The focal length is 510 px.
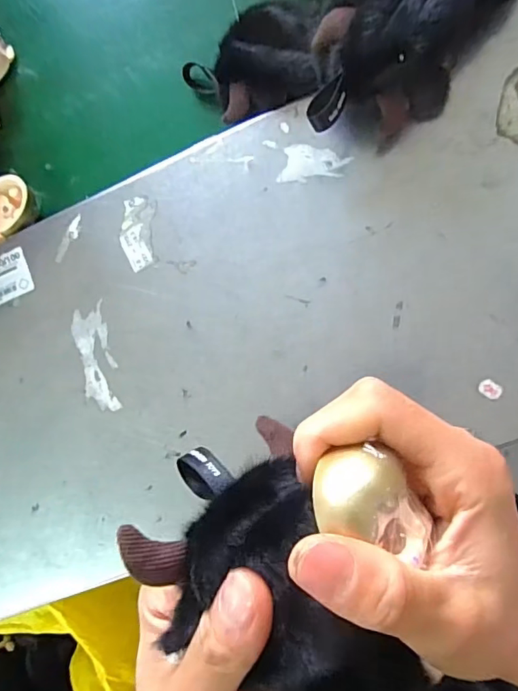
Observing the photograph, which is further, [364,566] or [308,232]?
[308,232]

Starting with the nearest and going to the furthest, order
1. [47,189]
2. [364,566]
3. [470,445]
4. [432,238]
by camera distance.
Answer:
[364,566] → [470,445] → [432,238] → [47,189]

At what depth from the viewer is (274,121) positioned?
0.329 metres

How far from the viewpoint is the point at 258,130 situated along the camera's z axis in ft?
1.086

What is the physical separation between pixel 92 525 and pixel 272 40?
1.052 ft

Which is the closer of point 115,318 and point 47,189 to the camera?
point 115,318

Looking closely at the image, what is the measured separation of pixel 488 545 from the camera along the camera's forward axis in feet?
0.544

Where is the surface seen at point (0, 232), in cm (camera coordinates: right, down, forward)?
(-17.7, -7.6, 36.0)

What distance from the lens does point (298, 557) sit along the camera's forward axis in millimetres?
142

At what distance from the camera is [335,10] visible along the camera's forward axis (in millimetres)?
283

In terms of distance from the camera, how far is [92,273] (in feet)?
1.127

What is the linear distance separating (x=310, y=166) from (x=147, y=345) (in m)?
0.152

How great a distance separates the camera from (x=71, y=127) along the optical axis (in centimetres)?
38.9

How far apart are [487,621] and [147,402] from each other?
229 millimetres

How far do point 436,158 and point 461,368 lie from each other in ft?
0.408

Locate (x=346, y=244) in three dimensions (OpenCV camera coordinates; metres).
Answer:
(0.053, -0.060, 0.312)

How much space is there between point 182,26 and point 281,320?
0.749 ft

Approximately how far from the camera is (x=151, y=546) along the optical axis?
0.544ft

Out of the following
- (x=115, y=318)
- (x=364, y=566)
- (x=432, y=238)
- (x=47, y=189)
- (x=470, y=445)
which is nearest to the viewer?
(x=364, y=566)

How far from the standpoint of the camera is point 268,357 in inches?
12.41

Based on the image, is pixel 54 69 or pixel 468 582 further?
pixel 54 69

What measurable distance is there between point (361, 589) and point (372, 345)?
0.182 meters

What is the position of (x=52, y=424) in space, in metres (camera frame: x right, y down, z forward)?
(-0.137, 0.053, 0.337)
